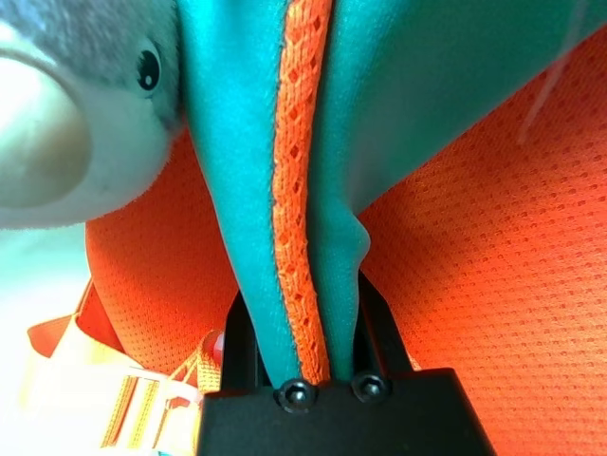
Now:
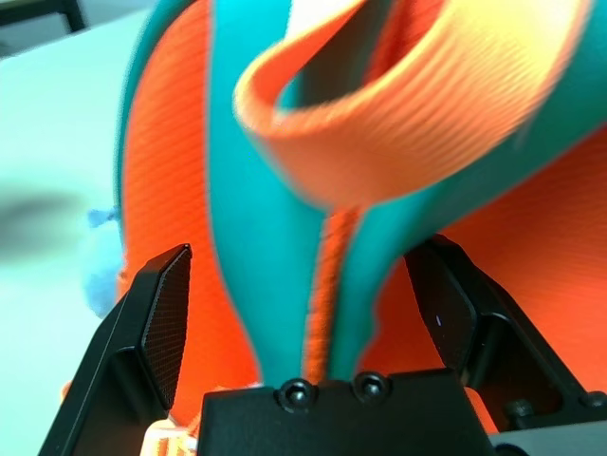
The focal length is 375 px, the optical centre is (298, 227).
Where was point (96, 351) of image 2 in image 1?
on the gripper
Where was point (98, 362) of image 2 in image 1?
on the gripper
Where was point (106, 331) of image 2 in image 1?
on the gripper
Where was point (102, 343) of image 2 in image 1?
on the gripper
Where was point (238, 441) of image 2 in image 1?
on the gripper
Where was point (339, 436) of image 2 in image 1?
on the gripper
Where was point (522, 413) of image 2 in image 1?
on the gripper
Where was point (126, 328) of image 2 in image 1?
on the gripper
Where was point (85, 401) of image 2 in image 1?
on the gripper
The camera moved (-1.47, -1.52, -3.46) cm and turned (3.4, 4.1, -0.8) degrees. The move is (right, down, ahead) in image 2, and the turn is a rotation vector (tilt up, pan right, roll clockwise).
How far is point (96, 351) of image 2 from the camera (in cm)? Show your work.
In image 1: it moves with the camera, so can't triangulate
Depth by eye ≈ 8.1 cm
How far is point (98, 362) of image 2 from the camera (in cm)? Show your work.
In image 1: it moves with the camera, so can't triangulate
Depth by eye ≈ 7.8 cm
